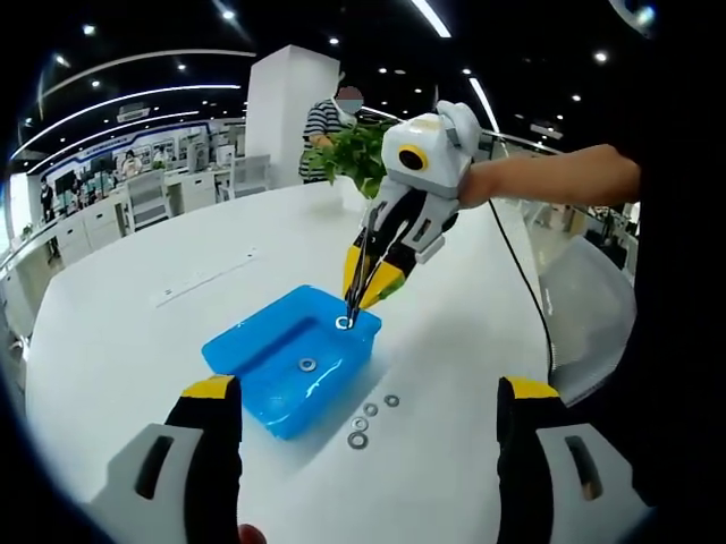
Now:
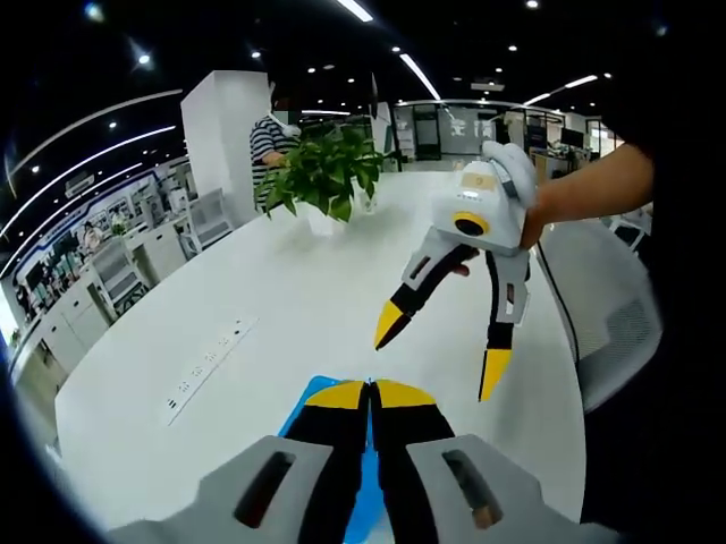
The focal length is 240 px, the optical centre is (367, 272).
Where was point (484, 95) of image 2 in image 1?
[542, 139]
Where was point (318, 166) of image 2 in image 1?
[363, 146]
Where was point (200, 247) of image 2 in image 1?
[233, 198]
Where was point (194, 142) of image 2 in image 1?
[254, 107]
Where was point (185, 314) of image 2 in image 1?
[207, 236]
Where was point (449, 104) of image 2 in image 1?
[507, 140]
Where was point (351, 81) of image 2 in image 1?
[417, 91]
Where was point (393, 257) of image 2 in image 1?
hidden
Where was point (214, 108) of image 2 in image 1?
[283, 80]
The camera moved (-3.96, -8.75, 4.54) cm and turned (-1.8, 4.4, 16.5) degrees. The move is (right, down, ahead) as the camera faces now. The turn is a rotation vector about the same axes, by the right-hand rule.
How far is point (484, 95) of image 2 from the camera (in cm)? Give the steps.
In image 1: (542, 139)
Lens distortion: too large to triangulate
Depth by eye ~ 399.6 cm
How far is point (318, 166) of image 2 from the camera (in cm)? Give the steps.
In image 1: (363, 146)
Lens distortion: too large to triangulate
Depth by eye ~ 60.1 cm
